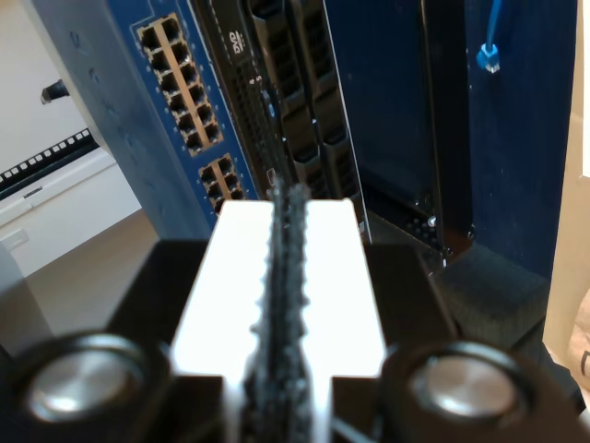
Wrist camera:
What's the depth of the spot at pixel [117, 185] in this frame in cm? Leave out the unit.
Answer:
331.4
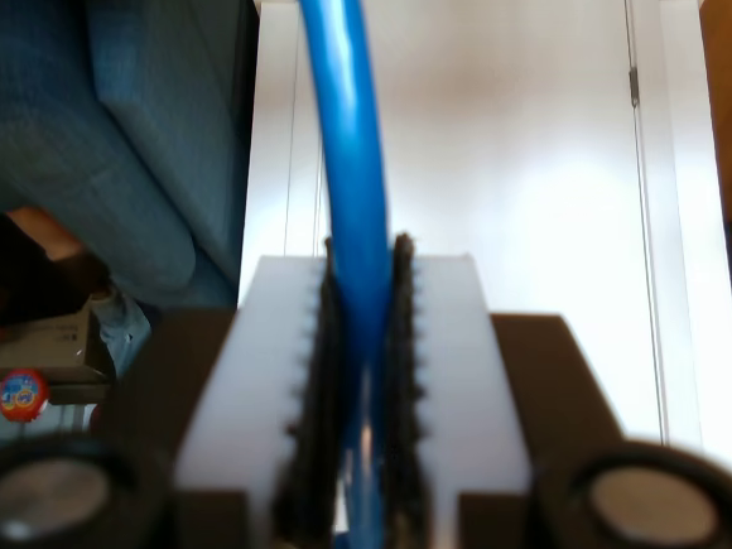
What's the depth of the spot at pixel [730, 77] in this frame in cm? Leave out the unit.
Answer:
218.8
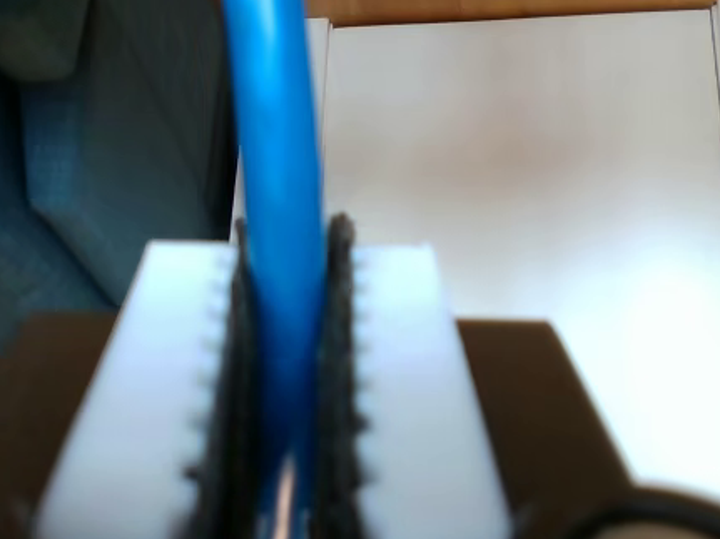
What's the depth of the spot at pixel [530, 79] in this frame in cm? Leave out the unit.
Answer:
198.0
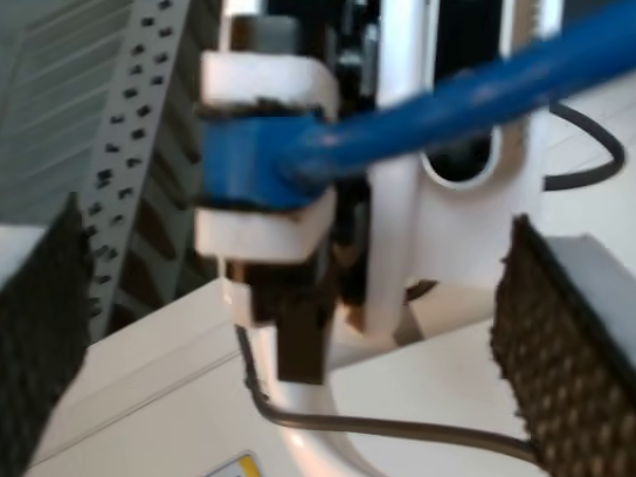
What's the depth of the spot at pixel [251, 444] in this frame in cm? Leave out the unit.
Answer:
140.6
